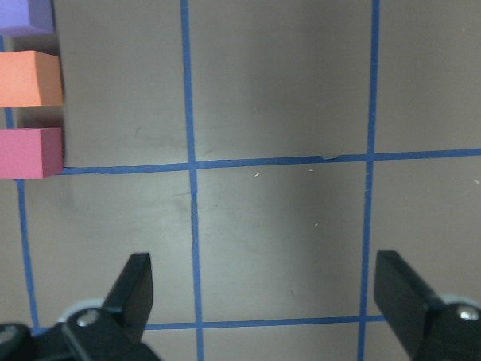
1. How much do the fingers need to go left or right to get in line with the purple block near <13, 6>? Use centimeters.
Close to 26.5 cm to the left.
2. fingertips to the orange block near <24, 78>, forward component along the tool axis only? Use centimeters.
It's 28.2 cm.
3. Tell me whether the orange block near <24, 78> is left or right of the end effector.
Easy: left.
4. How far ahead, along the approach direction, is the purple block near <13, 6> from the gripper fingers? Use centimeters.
Still 28.4 cm.
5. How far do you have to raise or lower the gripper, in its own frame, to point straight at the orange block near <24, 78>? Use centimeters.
You'd move 8.5 cm up.
